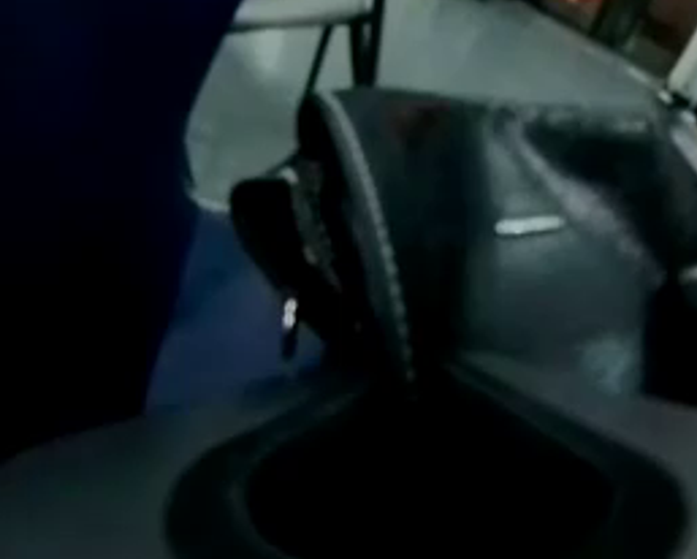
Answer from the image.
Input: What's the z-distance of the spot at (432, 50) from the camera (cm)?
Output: 153.1 cm.
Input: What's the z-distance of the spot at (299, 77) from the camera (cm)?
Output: 123.4 cm.
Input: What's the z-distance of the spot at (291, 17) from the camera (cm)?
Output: 61.7 cm.
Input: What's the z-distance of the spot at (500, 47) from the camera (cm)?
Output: 168.4 cm.
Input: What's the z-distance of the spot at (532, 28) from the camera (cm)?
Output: 195.3 cm.
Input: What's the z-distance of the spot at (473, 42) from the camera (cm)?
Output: 166.3 cm.
